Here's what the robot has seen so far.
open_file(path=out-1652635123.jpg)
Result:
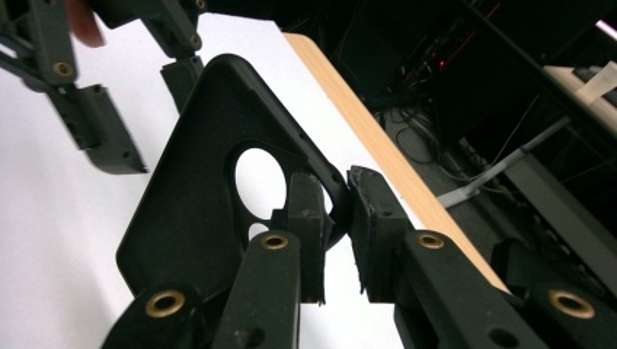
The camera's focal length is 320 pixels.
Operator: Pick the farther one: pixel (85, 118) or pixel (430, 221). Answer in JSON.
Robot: {"value": "pixel (430, 221)"}
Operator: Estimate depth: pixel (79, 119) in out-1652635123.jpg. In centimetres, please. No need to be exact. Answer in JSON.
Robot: {"value_cm": 12}
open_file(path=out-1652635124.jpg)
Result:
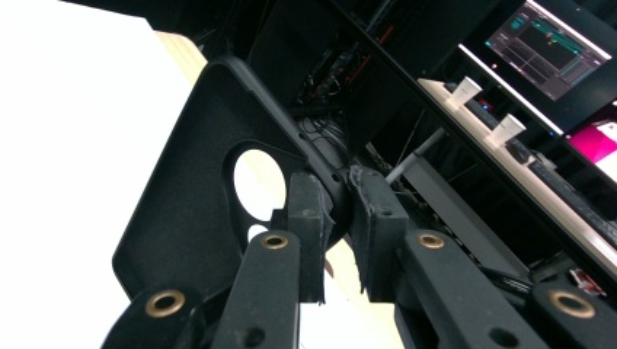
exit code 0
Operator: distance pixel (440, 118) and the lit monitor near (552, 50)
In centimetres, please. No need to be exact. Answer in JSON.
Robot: {"value_cm": 66}
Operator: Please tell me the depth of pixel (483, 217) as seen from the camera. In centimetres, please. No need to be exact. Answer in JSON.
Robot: {"value_cm": 176}
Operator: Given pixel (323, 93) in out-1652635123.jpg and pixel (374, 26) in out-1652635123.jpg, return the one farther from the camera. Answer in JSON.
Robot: {"value": "pixel (374, 26) in out-1652635123.jpg"}
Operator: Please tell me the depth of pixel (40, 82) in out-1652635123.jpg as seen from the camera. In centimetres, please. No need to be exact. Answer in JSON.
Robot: {"value_cm": 11}
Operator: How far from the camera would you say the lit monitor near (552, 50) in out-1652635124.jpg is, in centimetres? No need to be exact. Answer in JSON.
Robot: {"value_cm": 122}
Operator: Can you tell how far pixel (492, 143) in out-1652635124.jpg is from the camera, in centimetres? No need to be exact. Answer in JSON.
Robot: {"value_cm": 109}
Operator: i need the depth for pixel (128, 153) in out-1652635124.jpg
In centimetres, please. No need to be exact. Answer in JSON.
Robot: {"value_cm": 38}
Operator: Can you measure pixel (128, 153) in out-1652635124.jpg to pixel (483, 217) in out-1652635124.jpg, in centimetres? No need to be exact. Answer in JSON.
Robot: {"value_cm": 185}
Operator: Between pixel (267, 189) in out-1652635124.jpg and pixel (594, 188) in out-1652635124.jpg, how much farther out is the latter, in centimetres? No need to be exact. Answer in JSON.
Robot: {"value_cm": 96}
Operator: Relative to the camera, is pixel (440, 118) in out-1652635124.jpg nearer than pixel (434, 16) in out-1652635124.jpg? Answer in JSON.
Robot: {"value": true}
